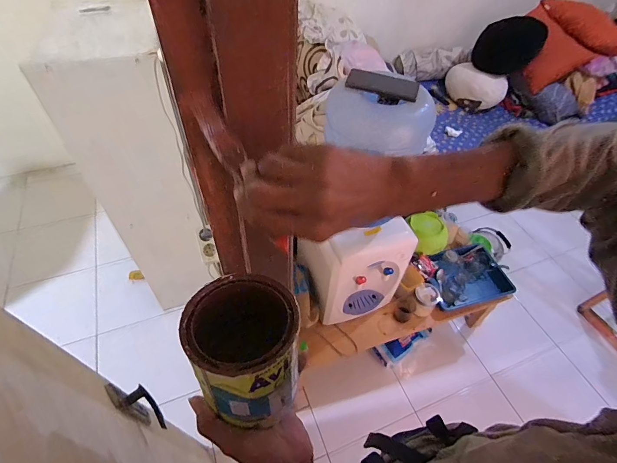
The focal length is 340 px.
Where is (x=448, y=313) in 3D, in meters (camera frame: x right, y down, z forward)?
(0.585, 0.343, 1.406)

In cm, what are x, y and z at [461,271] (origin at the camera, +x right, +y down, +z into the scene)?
(66.8, 17.5, 146.5)

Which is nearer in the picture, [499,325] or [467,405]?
[467,405]

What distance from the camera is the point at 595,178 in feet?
0.91

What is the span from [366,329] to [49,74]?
1.25 m

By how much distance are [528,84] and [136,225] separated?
8.687 ft

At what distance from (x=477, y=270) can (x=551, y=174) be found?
1329 millimetres

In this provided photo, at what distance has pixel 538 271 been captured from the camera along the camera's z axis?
1.91 metres

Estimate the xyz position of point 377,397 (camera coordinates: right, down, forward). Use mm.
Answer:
(306, 733, 1487)

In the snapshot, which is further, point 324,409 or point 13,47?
point 13,47

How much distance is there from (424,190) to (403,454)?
41.2 cm

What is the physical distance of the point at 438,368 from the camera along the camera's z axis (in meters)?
1.57

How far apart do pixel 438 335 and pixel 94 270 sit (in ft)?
5.98

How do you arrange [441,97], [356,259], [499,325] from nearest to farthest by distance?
[356,259] < [499,325] < [441,97]

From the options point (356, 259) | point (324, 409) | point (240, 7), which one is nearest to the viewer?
point (240, 7)

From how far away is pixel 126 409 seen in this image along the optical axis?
592 mm

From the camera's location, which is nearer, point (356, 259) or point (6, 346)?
point (6, 346)

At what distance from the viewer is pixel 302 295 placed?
45.81 inches

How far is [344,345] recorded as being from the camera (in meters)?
1.28

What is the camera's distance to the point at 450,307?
55.12 inches

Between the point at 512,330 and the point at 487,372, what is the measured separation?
14.75 inches

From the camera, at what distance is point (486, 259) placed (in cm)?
148.9

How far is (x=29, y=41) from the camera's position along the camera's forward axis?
191.5 centimetres
